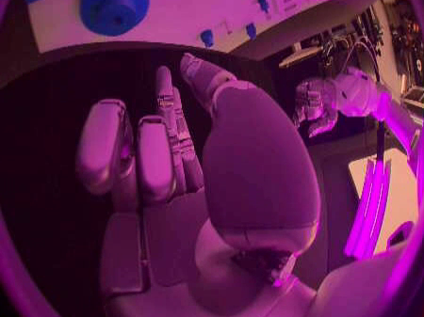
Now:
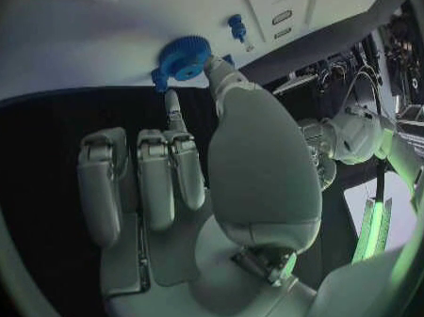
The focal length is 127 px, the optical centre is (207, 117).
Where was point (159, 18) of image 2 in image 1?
out of view
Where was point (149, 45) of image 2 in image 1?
[210, 12]
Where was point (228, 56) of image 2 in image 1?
[251, 24]
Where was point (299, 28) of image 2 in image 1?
[302, 4]
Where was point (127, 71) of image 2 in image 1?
[187, 31]
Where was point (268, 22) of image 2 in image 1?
[281, 0]
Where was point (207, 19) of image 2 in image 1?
out of view
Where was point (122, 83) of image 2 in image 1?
[178, 42]
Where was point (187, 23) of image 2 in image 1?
[236, 0]
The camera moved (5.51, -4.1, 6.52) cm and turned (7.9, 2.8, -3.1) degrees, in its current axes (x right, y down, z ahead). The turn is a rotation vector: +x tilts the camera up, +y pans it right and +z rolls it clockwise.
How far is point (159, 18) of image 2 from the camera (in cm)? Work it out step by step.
Same point in image 1: out of view, so can't triangulate
Depth ≈ 7.9 cm
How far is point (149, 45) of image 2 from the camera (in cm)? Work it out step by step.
Same point in image 1: (210, 12)
Lens distortion: too large to triangulate
Depth ≈ 10.3 cm
